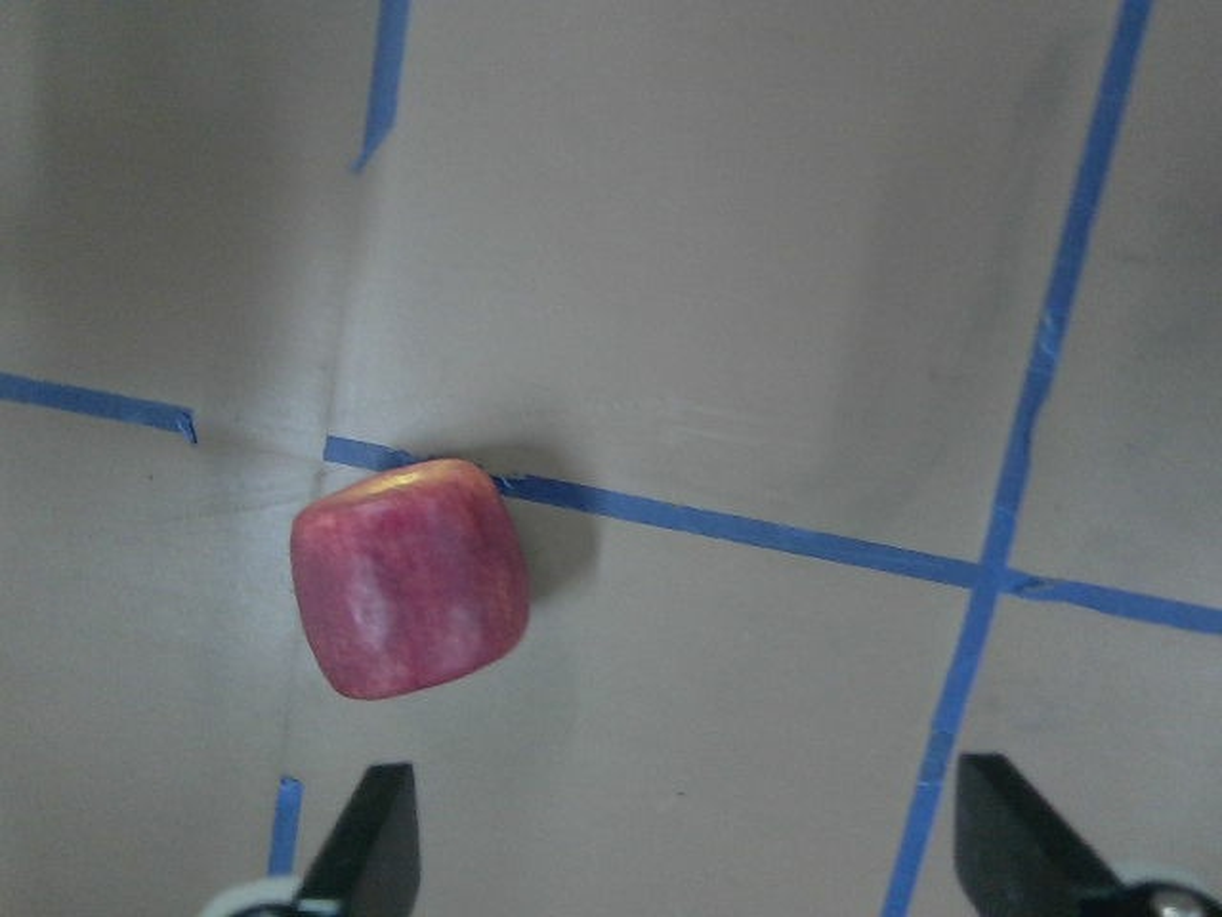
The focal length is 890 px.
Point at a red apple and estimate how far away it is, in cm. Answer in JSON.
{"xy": [409, 568], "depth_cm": 28.3}
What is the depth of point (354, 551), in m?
0.281
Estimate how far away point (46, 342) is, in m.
0.328
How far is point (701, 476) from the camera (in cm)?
32.4
